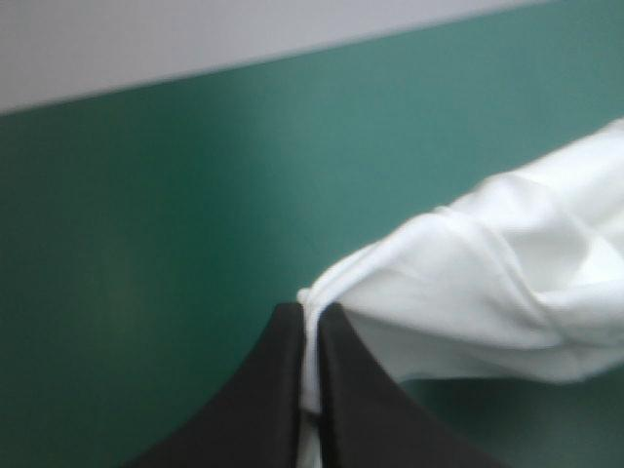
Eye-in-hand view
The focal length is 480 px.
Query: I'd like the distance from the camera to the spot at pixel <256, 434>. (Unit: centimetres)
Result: Around 6.5 centimetres
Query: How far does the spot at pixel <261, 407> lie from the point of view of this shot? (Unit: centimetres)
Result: Around 7.3 centimetres
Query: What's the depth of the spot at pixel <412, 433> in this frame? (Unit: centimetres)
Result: Around 6.6 centimetres
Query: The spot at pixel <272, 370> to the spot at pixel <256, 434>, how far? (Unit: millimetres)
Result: Around 19 millimetres
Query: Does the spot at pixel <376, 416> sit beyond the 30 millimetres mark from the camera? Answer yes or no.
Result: Yes
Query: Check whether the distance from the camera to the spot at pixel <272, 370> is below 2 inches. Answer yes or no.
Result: No
